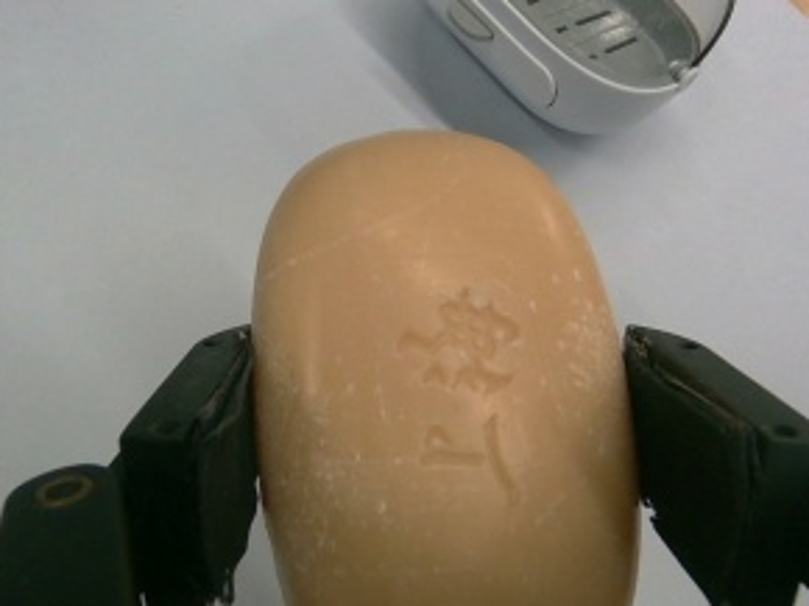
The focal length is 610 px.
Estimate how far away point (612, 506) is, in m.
0.081
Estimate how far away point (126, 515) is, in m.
0.070
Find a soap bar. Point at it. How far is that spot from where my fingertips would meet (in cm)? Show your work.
Where the fingertips would meet: pixel (440, 370), depth ~ 11.2 cm
Soap bar: pixel (447, 456), depth ~ 7.5 cm
Ahead = object depth - fingertip depth = 7.5 - 11.2 = -3.7 cm
Right of the fingertips ~ -0.2 cm
Down from the fingertips ~ 0.9 cm
Total distance = sqrt(ahead**2 + right**2 + down**2) = sqrt((-3.7)**2 + (-0.2)**2 + 0.9**2) = 3.8 cm
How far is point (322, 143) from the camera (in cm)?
24.4
